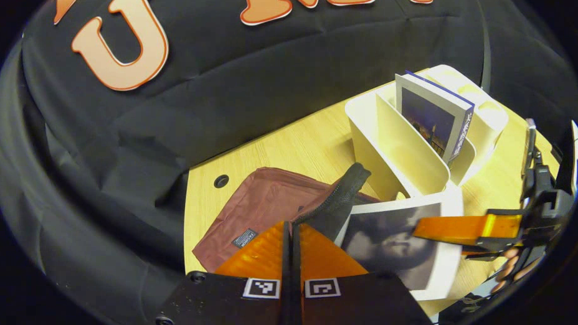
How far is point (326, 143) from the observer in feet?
1.892

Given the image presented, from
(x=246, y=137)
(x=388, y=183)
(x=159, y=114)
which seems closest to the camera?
(x=388, y=183)

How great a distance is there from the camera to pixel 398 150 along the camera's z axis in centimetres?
39.8

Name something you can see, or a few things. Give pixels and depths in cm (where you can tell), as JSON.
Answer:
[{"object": "cream plastic bookshelf rack", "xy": [403, 154], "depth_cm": 37.7}, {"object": "maroon fabric schoolbag", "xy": [255, 209], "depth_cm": 38.6}, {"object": "grey photo cover", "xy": [400, 247]}, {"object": "pale wooden tabletop", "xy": [298, 147], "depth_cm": 60.3}, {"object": "dark cover", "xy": [435, 117], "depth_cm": 25.8}, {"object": "bag", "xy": [338, 198]}]

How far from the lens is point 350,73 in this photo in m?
0.536

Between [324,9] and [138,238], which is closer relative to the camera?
[324,9]

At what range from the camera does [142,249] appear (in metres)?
0.492

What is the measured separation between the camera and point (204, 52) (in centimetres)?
36.4

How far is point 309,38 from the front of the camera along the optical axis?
404mm

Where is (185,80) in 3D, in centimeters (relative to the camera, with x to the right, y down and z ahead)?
(-26.2, -22.8, 41.3)

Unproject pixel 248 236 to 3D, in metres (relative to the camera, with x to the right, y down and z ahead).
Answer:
(-0.076, 0.162, 0.351)

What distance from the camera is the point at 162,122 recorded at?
1.653 feet

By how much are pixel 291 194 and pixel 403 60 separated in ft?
2.120

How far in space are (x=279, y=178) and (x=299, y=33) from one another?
390 mm

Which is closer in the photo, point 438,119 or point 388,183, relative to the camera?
point 438,119

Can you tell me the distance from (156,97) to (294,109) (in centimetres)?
41.5

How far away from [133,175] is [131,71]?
401mm

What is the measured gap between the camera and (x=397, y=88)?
32.4 centimetres
